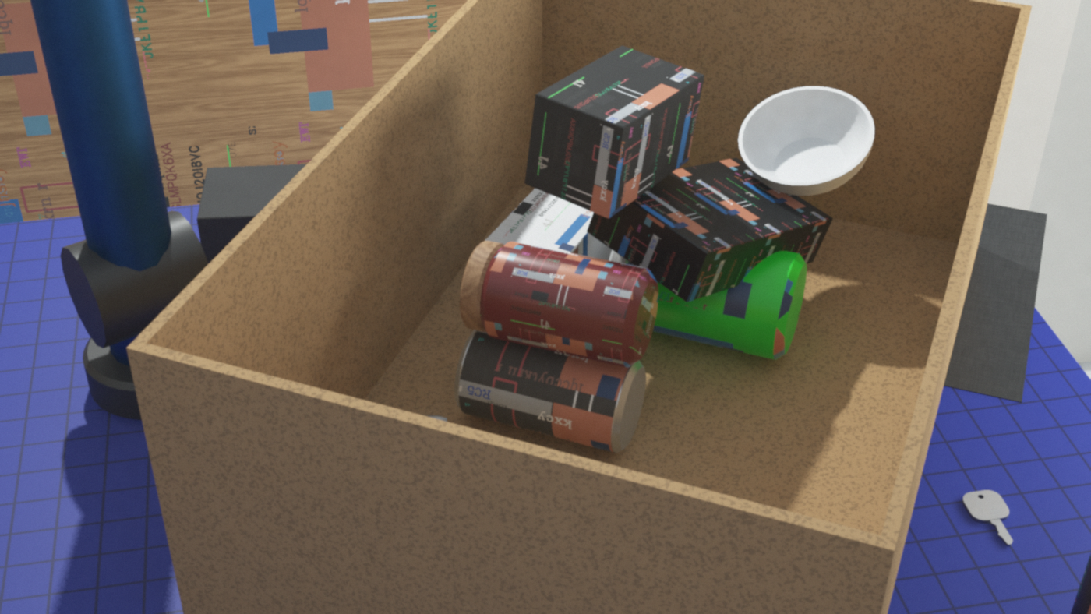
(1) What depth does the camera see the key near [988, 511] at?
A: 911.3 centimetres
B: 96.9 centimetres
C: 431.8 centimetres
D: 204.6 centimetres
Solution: B: 96.9 centimetres
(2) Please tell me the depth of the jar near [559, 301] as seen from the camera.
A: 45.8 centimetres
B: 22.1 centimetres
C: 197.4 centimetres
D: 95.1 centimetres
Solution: D: 95.1 centimetres
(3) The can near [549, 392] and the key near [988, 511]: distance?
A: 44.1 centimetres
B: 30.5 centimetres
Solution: B: 30.5 centimetres
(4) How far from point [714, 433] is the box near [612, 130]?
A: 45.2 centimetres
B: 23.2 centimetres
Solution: B: 23.2 centimetres
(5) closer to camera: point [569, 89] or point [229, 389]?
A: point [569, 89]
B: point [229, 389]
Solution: B: point [229, 389]
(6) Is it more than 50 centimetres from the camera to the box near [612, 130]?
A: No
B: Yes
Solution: B: Yes
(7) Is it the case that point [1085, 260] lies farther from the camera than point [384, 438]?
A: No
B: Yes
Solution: B: Yes
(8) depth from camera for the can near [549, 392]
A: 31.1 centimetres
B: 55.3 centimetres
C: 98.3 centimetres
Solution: C: 98.3 centimetres
